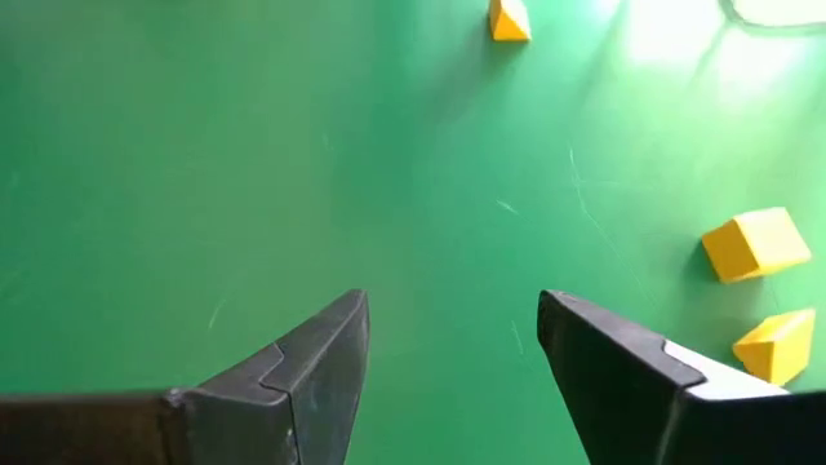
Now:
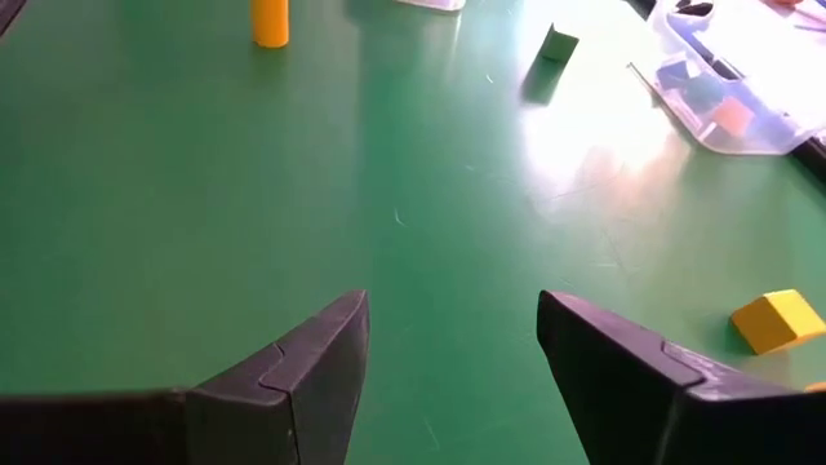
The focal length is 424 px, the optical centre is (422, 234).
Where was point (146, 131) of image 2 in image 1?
[74, 63]
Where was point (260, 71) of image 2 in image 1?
out of view
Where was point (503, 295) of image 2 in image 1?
[427, 221]
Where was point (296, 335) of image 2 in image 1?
on the gripper
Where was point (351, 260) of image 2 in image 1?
[269, 190]
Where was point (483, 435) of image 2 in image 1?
[378, 363]
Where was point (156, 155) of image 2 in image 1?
[84, 90]
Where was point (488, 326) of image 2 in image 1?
[403, 255]
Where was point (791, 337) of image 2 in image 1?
[755, 267]
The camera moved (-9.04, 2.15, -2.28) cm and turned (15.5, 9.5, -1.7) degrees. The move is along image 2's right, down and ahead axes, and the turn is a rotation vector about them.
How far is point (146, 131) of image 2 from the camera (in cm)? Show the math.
Same point in image 1: (74, 63)
Lens distortion: small
With the camera's turn undone = (74, 63) rotated by (-15.5, -9.5, 1.7) degrees = (-23, 158)
Disparity in x = -23 − 146 = -169 px
Pixels from centre = -23 − 422 = -445 px
Depth = (focal length × move right − pixels from centre × move ahead) / disparity = (424 × (-9.04) − (-445) × (-2.28)) / (-169) = (-3832.96 − 1014.6) / (-169) = -4847.56 / (-169) = 28.7 cm
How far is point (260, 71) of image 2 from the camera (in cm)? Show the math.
Same point in image 1: out of view, so can't triangulate
Depth ≈ 35.0 cm
